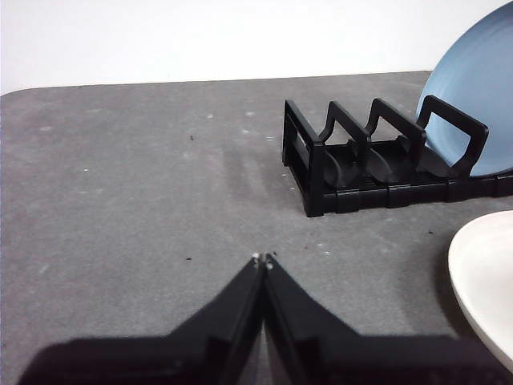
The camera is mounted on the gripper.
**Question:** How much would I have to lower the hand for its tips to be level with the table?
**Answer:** Roughly 4.5 in

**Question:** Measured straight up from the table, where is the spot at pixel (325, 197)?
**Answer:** Roughly 0.7 in

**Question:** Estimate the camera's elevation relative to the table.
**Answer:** Roughly 8.3 in

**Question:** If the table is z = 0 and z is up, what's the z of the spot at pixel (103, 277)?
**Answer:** Roughly 0.0 in

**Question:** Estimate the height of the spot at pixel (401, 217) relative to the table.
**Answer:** Roughly 0.0 in

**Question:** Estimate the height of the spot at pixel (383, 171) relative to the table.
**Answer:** Roughly 0.9 in

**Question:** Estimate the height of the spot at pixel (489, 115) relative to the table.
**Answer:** Roughly 2.5 in

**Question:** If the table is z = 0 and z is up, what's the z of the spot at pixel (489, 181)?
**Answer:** Roughly 0.8 in

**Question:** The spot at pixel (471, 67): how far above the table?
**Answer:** Roughly 3.9 in

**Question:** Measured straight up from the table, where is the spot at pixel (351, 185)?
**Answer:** Roughly 0.9 in

